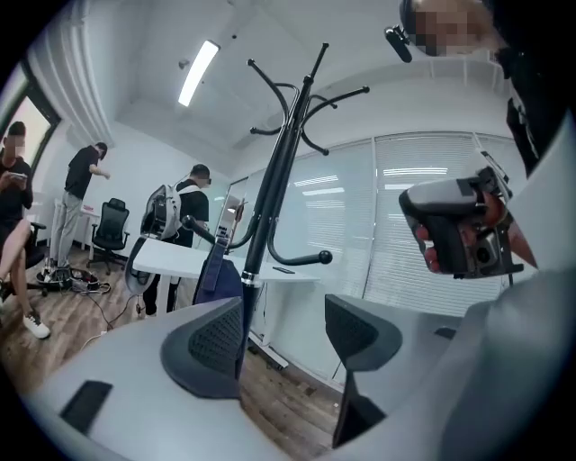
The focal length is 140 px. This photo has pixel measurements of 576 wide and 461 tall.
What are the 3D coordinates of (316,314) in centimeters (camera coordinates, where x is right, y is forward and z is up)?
(26.6, 108.6, -75.2)

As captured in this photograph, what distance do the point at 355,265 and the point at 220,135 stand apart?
396.3 centimetres

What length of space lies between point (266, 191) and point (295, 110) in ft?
0.841

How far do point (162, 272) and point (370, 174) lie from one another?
159.0 cm

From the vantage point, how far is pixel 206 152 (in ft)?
9.202

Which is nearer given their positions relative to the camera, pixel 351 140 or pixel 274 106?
pixel 351 140

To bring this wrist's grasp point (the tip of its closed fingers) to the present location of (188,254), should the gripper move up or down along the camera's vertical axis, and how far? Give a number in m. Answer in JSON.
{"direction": "down", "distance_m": 0.082}

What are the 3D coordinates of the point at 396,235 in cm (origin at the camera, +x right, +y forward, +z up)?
(85.5, 88.8, -3.7)

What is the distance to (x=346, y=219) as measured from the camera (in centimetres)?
120.2

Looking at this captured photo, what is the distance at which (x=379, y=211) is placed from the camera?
1012 mm

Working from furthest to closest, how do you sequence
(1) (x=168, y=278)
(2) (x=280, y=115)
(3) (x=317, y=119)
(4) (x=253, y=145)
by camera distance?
(4) (x=253, y=145) → (2) (x=280, y=115) → (3) (x=317, y=119) → (1) (x=168, y=278)

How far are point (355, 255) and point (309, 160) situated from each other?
135.8 centimetres

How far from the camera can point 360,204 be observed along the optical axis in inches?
44.82

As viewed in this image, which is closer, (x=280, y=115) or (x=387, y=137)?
(x=387, y=137)

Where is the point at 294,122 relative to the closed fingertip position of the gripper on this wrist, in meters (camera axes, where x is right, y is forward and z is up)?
(0.013, 0.179, 0.326)

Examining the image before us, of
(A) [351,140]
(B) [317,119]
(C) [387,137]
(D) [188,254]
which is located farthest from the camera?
(B) [317,119]

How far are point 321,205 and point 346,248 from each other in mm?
534

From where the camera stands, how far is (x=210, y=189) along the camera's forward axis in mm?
3033

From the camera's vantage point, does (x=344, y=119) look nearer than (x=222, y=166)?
Yes

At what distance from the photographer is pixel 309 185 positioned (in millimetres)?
1602

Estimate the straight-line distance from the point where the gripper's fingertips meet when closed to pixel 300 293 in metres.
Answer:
1.269

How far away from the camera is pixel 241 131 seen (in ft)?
8.893

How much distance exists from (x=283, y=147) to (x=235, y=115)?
321.4 cm

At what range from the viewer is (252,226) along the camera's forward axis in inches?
10.03

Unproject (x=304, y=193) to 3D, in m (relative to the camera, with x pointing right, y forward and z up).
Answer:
(0.220, 1.617, 0.462)

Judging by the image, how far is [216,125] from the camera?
2534 millimetres

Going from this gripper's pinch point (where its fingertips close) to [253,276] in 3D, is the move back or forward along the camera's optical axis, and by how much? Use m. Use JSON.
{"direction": "forward", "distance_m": 0.126}
